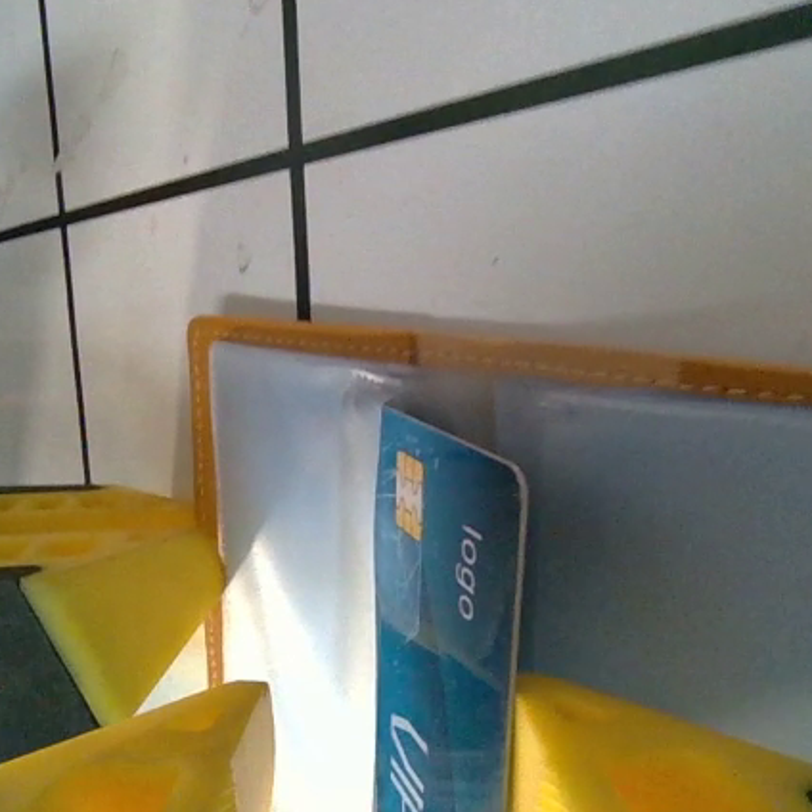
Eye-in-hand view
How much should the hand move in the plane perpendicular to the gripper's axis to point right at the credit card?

right: 0.009 metres / up: 0.007 metres

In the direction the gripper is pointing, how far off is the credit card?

roughly 0.013 metres

